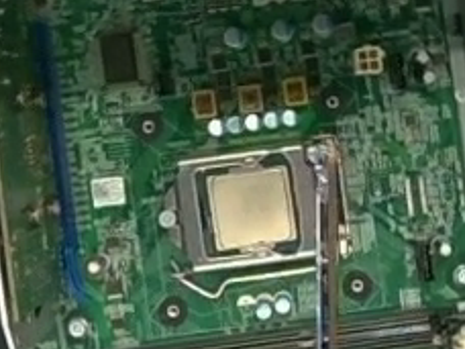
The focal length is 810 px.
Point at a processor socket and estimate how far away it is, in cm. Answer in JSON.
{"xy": [243, 207], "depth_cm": 32.1}
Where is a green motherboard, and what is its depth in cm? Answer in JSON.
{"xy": [133, 111], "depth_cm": 32.6}
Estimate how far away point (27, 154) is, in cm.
28.2
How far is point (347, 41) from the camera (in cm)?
32.7
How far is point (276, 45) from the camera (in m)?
0.327
